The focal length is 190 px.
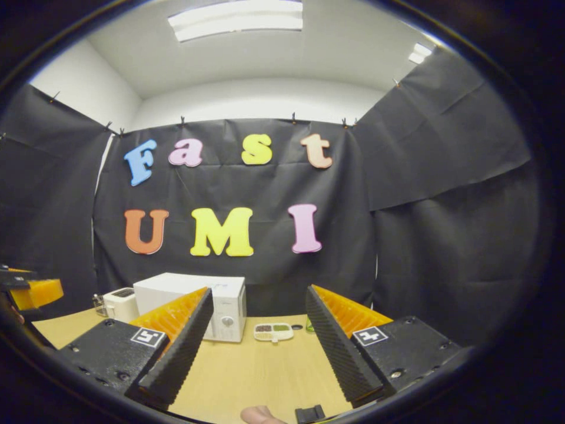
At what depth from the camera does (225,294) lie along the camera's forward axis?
597 mm

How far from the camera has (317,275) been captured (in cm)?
106.6

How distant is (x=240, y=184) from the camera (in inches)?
44.41

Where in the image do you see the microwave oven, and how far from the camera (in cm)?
(231, 311), 56.6 cm

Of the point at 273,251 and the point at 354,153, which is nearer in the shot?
the point at 273,251

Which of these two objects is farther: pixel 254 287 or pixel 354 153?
pixel 354 153

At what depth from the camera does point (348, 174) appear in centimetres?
124.6

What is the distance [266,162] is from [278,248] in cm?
61.1

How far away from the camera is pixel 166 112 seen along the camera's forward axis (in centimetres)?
142.8

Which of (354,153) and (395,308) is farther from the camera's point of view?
(354,153)

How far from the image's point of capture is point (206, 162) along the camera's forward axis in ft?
3.661

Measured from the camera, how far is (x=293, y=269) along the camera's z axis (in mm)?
1053

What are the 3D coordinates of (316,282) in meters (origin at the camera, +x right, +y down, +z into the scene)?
(0.215, 0.471, 1.057)

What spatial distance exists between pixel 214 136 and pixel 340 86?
5.320 feet

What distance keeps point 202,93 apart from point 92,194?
61.02 inches

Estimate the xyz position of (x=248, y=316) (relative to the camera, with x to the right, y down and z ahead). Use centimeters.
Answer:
(-17.9, 70.0, 95.2)

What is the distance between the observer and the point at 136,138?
1034 mm

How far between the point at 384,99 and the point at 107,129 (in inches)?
86.55
